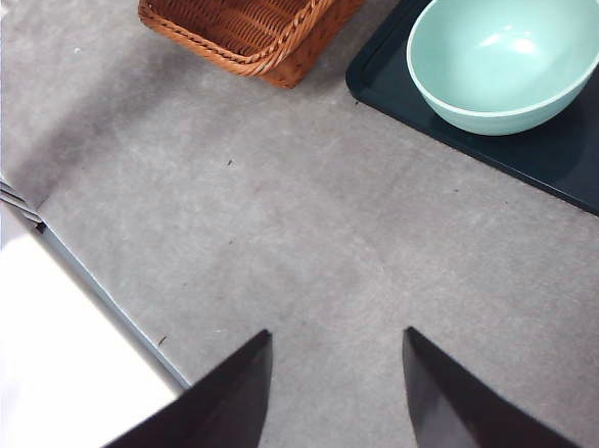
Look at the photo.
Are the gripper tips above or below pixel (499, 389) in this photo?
Above.
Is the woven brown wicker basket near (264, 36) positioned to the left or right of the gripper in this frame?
Left.
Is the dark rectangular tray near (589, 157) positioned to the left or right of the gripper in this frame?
Right.
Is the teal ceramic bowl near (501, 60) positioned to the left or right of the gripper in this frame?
Right.
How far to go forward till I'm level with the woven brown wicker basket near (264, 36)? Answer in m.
Around 0.376 meters.
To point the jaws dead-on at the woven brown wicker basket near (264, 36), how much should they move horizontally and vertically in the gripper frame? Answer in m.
Left 0.068 meters, up 0.088 meters.
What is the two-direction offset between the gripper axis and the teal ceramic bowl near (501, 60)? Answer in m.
Right 0.125 meters, up 0.067 meters.
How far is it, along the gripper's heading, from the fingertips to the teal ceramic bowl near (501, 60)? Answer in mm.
Around 269 millimeters.
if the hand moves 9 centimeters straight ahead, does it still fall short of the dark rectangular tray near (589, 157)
Yes.
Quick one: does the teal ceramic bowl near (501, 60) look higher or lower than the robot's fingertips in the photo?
Higher.
